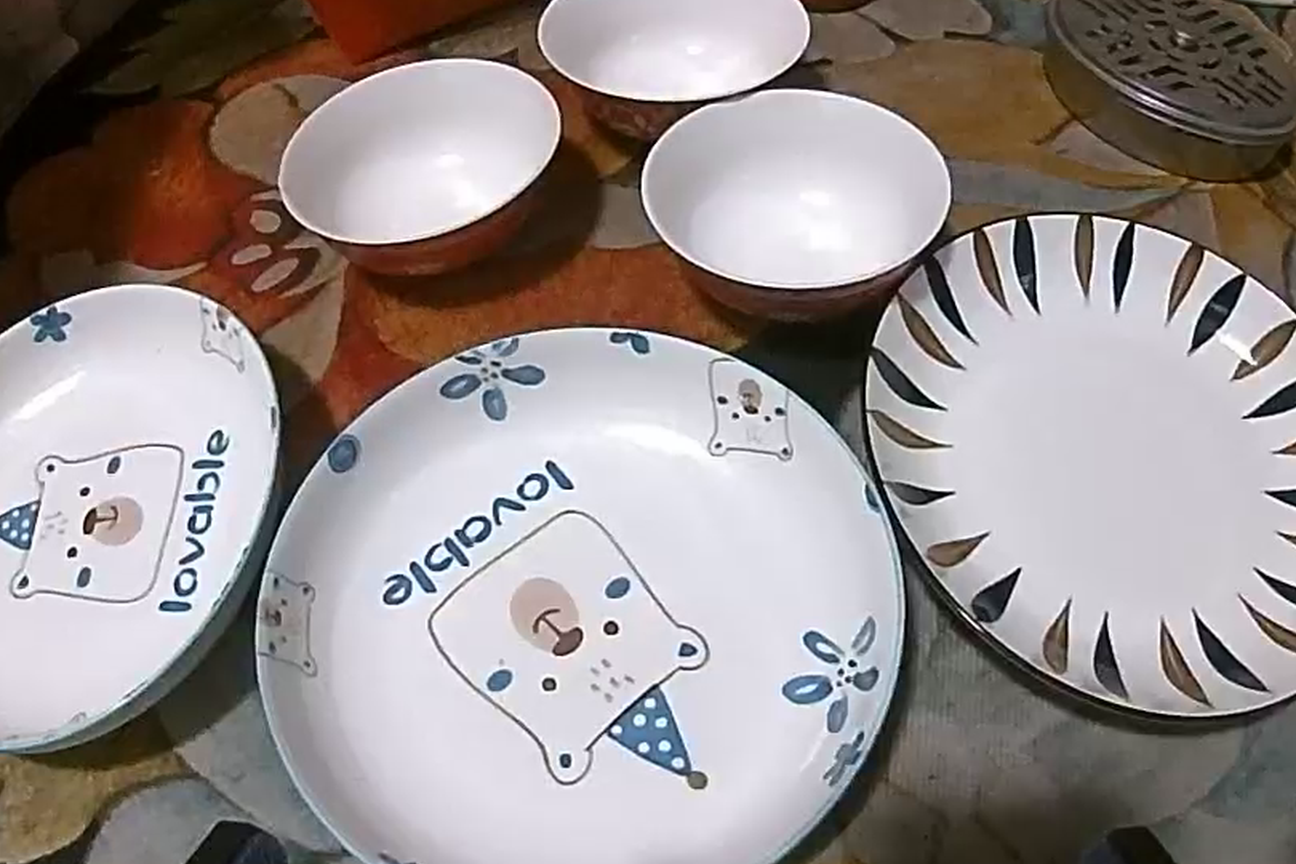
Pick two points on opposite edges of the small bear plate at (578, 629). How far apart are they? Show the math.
True size ≈ 18.6 cm
Edge pixels: (256, 629), (901, 629)
Size in the image = 901 − 256 = 645 px
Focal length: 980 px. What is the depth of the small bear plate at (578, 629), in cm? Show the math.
Distance from the camera = focal length × true size / size in the image = 980 × 18.6 / 645 = 28.3 cm
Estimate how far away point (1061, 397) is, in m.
0.34
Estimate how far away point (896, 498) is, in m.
0.29
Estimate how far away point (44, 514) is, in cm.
31.5
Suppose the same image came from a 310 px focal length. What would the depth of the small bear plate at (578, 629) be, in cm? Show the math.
Distance from the camera = focal length × true size / size in the image = 310 × 18.6 / 645 = 8.9 cm
